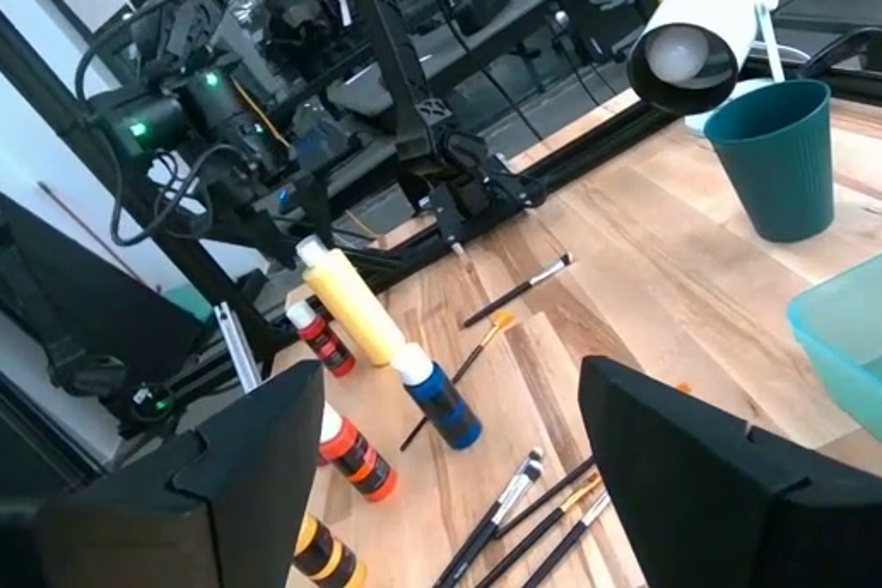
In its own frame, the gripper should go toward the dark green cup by 25.0 centimeters right and 0.9 centimeters up.
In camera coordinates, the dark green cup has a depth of 38.9 centimeters.
